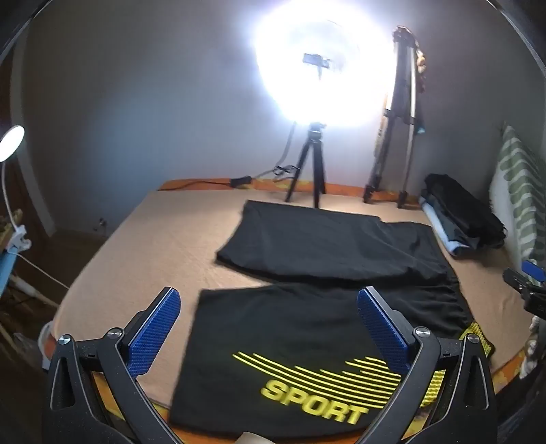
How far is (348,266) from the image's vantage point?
0.331 meters

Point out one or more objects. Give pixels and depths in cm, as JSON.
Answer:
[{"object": "tan bed sheet", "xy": [143, 239], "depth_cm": 39.3}, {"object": "small tripod", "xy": [318, 165], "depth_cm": 44.0}]

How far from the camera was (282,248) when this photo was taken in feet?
1.226

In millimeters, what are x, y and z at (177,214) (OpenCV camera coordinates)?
(-218, -33, 468)

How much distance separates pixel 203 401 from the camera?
6.66 inches

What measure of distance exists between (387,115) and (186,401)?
0.632 meters

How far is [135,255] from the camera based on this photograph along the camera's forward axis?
0.354 meters

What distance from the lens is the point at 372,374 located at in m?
0.189

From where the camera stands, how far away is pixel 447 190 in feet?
1.400

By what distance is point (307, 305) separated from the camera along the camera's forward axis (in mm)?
276

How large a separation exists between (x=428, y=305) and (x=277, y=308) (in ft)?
0.835

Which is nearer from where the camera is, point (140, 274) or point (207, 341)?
point (207, 341)

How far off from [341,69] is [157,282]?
60.4cm

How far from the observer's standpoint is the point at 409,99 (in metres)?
0.356

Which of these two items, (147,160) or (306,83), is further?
(147,160)

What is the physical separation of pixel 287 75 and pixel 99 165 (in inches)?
30.32

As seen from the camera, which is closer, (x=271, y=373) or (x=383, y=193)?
(x=271, y=373)

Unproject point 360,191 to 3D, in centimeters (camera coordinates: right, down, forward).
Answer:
(26.8, -11.0, 57.4)
